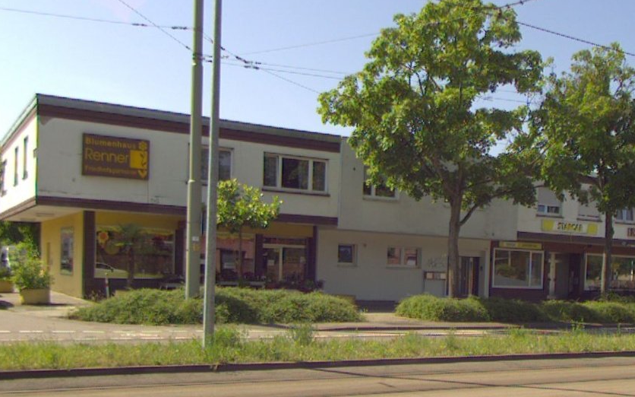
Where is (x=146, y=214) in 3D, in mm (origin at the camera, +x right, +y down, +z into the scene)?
(-6794, 656, 30503)

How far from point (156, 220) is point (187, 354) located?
1998 cm

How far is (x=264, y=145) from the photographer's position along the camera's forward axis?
3096 centimetres

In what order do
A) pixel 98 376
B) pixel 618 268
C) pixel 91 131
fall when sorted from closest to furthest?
1. pixel 98 376
2. pixel 91 131
3. pixel 618 268

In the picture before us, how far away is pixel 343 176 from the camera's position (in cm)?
3241

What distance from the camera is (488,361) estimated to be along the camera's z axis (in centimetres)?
1288

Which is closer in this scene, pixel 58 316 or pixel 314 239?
pixel 58 316

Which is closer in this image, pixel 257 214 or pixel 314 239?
pixel 257 214

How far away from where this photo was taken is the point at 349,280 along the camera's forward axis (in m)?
34.5

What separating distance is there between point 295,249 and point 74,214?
384 inches

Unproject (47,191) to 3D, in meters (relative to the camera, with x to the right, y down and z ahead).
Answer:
(-9.40, -0.19, 26.88)

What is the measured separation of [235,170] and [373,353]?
1866 centimetres

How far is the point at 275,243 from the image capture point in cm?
3345

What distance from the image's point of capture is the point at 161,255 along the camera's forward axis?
36.3 m

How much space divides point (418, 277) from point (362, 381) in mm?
26549

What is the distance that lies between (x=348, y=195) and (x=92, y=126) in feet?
35.2

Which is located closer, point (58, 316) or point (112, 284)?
point (58, 316)

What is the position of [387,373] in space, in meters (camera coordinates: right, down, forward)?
(1.04, 2.51, 10.94)

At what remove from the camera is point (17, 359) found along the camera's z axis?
10019 mm

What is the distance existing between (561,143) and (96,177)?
728 inches

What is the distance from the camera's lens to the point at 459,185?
26607 millimetres

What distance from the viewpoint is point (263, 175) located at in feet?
103

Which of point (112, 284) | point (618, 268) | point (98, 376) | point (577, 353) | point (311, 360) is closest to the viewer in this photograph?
point (98, 376)
